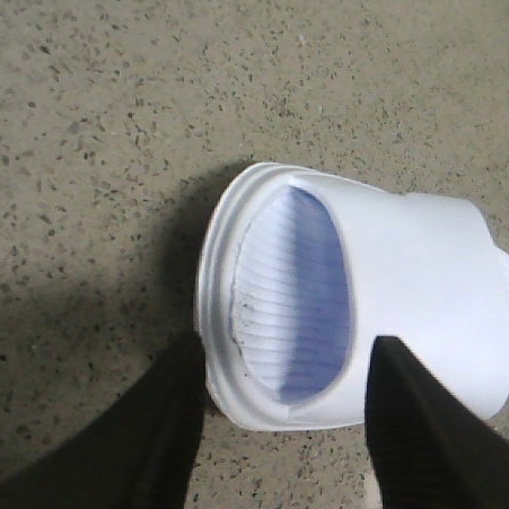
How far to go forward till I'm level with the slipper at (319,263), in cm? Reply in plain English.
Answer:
Moving straight along its axis, the tool tip reaches the level of the slipper at (319,263) after 8.5 cm.
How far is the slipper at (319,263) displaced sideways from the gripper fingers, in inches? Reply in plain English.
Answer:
I need to move sideways to line up with the slipper at (319,263), and the move is 0.5 in to the right.
